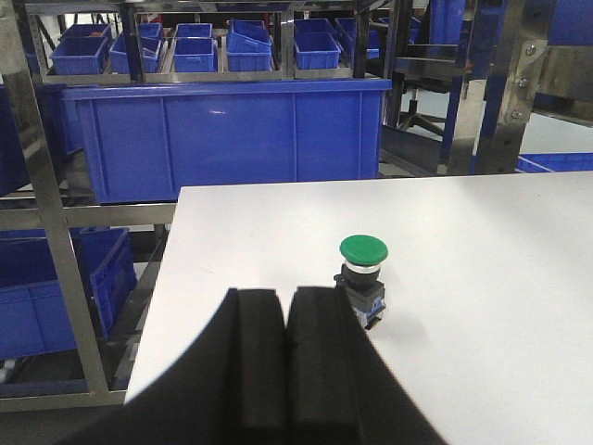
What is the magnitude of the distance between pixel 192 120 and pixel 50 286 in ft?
1.792

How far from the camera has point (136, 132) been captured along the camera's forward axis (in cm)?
65.0

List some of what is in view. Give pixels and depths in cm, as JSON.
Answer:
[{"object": "green button", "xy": [363, 279], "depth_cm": 35.5}, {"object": "white table", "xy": [482, 241], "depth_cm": 49.5}]

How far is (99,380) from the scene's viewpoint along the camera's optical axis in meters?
0.891

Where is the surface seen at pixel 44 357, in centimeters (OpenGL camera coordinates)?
(-58.8, -37.8, -112.6)

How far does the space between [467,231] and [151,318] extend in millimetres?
347

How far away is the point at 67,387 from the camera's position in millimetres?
1010

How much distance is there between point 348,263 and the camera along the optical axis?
0.359 meters

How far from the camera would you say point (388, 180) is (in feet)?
2.083

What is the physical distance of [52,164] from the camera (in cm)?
66.3

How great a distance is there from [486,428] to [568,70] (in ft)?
1.808

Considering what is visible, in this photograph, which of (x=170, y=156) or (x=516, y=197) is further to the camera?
(x=170, y=156)

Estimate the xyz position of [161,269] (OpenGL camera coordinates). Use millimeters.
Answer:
(-122, -66, -453)

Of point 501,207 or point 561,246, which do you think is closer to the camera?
point 561,246

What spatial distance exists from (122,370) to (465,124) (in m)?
0.812

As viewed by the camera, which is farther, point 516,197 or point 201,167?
point 201,167

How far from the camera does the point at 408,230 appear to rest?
1.696 ft

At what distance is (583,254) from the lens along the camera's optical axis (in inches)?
18.57
